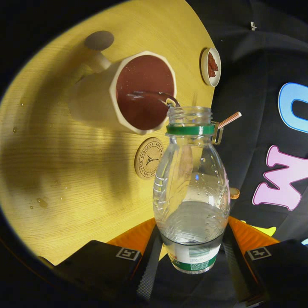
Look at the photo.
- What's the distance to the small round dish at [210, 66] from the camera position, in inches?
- 17.4 in
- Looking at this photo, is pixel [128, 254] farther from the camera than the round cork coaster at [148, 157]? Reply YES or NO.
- NO
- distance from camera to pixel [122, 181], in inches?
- 9.8 in
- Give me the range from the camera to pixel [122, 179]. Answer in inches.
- 9.8 in
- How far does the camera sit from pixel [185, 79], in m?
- 0.369 m
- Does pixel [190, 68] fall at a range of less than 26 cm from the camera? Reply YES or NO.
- NO
